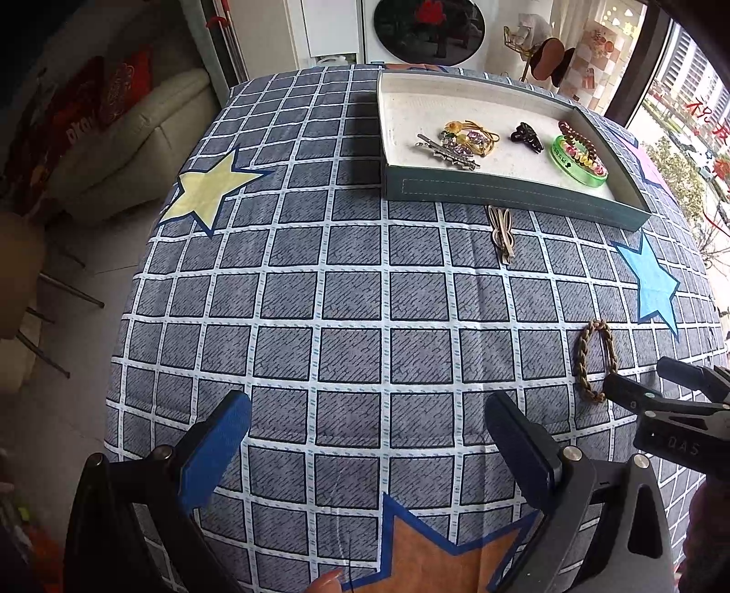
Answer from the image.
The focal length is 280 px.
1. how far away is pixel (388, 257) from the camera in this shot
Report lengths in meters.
Estimated at 0.192 m.
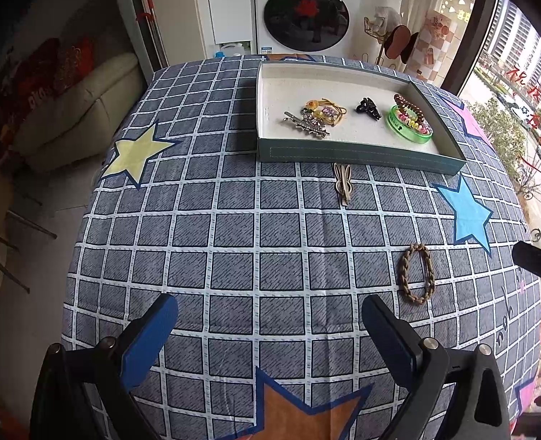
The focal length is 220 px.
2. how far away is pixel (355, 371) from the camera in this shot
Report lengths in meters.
Estimated at 0.149 m.
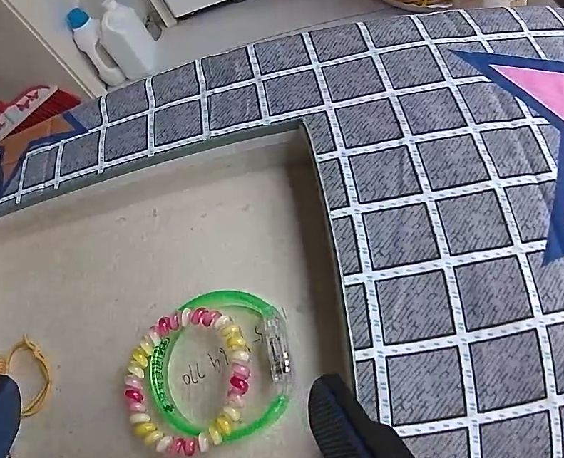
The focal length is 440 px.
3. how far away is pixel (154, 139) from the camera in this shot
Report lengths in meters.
Estimated at 0.307 m.
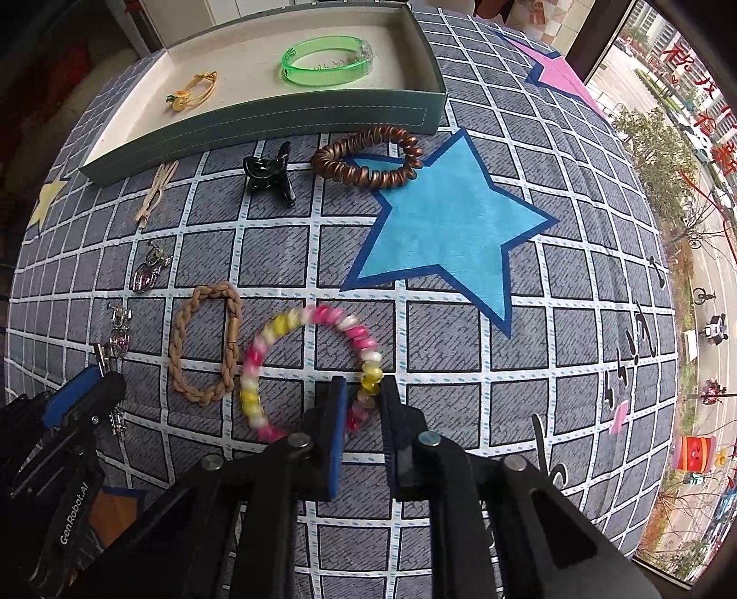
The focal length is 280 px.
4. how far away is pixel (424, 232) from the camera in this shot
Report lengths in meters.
Estimated at 0.143 m.
